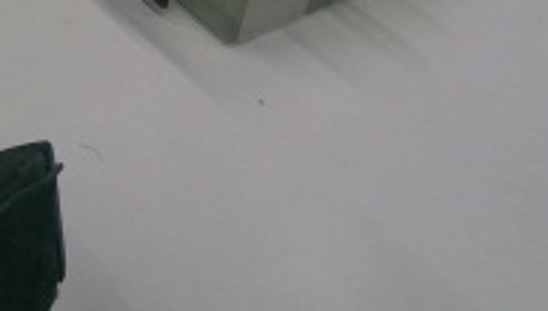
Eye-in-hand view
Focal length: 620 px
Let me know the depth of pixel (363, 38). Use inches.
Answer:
9.4 inches.
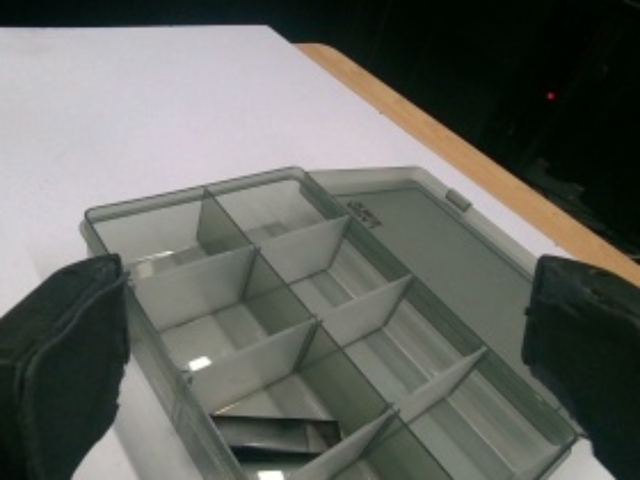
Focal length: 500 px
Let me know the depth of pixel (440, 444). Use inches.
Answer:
9.1 inches.
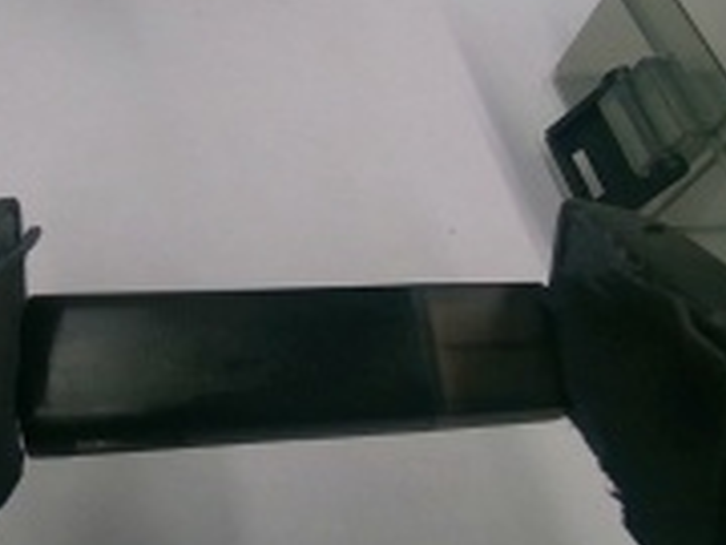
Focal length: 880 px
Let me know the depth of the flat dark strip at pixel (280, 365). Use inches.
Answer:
3.4 inches.
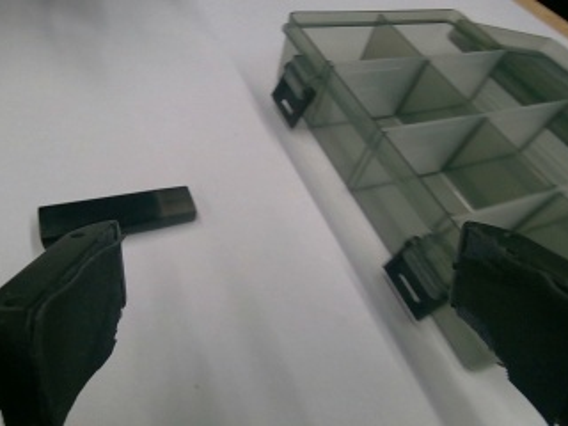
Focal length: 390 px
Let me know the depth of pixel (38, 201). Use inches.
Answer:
6.2 inches.
